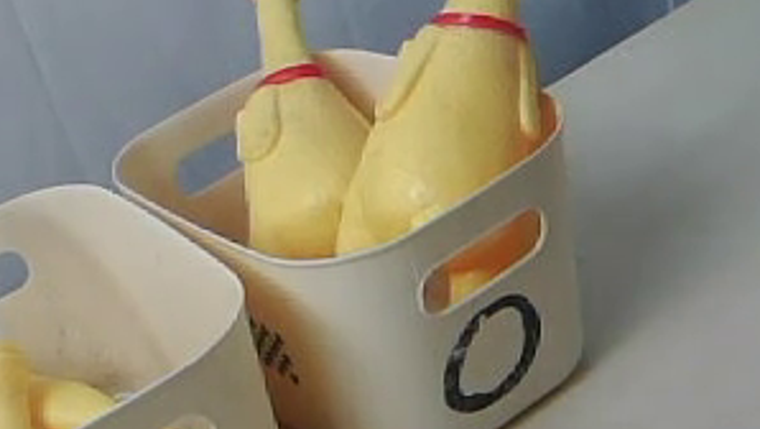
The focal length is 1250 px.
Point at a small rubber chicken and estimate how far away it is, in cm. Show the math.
Location: (460, 108)
Edge pixels: (407, 41), (538, 98)
Apparent size = sqrt((538 - 407)^2 + (98 - 41)^2) = 143 px
Real size: about 6.9 cm
Distance = focal length * real size / apparent size = 1250 * 6.9 / 143 = 60.3 cm
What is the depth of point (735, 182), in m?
0.792
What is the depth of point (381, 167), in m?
0.619
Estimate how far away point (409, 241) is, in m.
0.562
